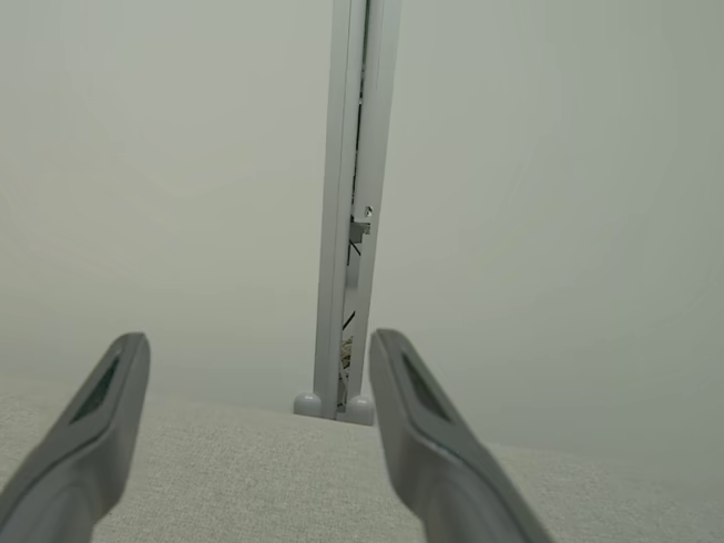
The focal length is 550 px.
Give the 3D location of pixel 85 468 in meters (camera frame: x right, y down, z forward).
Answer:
(-0.039, 0.029, 0.074)

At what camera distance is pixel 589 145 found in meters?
0.648

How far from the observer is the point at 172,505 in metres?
0.330

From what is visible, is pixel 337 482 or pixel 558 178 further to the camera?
pixel 558 178

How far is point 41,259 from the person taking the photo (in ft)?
2.292

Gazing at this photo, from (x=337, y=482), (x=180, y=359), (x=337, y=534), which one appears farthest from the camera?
(x=180, y=359)

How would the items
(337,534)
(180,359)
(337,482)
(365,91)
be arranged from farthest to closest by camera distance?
(180,359) → (365,91) → (337,482) → (337,534)

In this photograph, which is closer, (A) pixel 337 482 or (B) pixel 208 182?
(A) pixel 337 482

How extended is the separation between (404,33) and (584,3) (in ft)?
0.592

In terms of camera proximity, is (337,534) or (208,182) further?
(208,182)

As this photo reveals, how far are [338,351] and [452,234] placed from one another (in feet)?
0.689

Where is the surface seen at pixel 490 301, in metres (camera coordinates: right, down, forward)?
(0.150, 0.036, 0.709)

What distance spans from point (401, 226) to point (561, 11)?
0.278 m

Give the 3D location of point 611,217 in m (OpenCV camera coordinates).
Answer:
(0.270, -0.061, 0.671)

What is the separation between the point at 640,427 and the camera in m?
0.747

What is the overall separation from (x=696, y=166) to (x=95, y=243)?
709 millimetres

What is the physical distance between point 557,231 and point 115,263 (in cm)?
54.8

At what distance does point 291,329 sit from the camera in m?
0.725

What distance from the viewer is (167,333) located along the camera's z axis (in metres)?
0.729

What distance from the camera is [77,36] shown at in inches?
23.95

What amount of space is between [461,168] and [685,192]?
9.13 inches

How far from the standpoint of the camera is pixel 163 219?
0.680m

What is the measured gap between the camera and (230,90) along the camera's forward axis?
63.1cm
